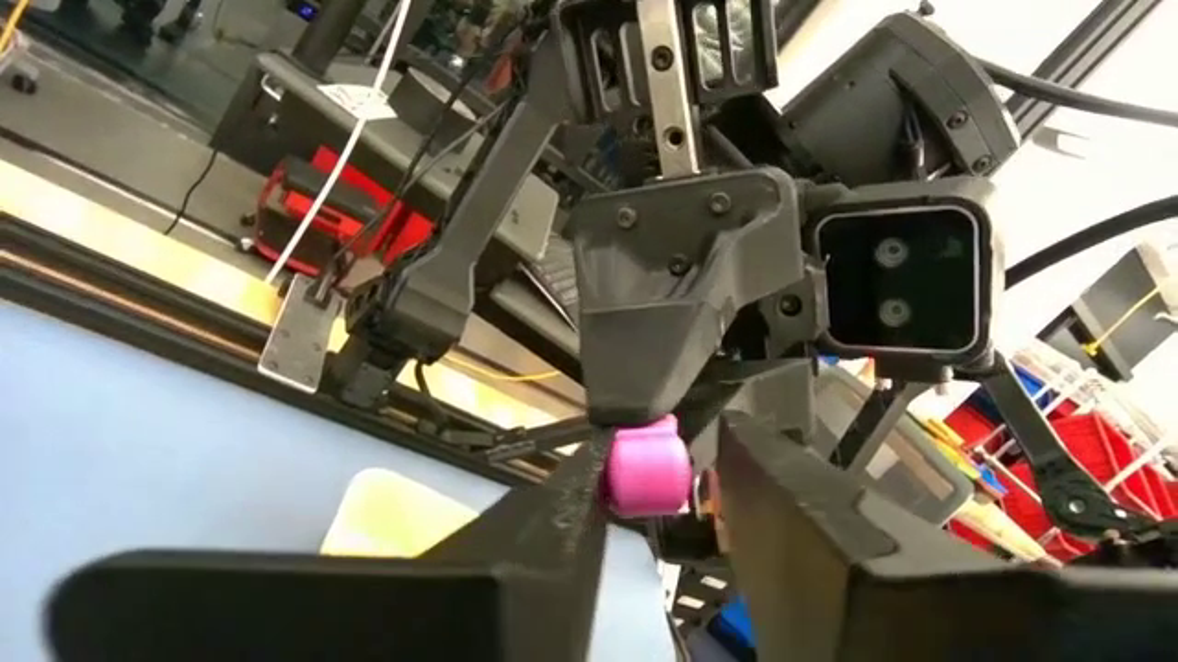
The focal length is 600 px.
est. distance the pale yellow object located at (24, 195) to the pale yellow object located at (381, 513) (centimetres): 40.2
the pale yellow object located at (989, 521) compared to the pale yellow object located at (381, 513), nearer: pale yellow object located at (381, 513)
